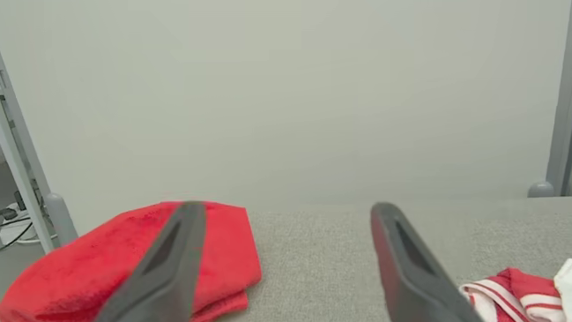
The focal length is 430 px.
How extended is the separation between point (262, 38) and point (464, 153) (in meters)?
0.396

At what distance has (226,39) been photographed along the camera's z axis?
0.738 metres

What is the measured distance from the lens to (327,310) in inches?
12.82

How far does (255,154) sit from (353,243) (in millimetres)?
430

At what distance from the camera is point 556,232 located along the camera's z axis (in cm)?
38.4

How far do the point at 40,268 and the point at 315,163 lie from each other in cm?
52.0

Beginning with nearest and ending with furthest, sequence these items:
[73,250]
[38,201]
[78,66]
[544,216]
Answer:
[73,250], [544,216], [78,66], [38,201]

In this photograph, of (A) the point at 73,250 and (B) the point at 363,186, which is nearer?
(A) the point at 73,250

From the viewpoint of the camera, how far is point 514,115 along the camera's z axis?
69.4 centimetres

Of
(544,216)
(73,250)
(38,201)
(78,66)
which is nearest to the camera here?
(73,250)

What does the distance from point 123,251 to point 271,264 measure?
0.424 ft

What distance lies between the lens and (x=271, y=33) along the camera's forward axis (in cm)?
72.0

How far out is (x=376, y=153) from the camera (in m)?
0.764

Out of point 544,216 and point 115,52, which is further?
point 115,52

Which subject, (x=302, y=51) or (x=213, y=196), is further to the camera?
(x=213, y=196)

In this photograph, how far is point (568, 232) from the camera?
1.249ft

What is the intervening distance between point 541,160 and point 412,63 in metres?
0.277

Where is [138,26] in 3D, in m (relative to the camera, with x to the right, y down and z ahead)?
(-0.252, -0.231, 0.758)

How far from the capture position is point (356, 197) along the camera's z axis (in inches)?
31.54

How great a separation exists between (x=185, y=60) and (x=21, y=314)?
0.535m

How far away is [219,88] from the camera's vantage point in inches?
30.54

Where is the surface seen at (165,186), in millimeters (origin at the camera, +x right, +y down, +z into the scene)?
(-245, 53, 883)

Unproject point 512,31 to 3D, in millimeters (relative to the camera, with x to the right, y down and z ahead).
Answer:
(343, -196, 648)
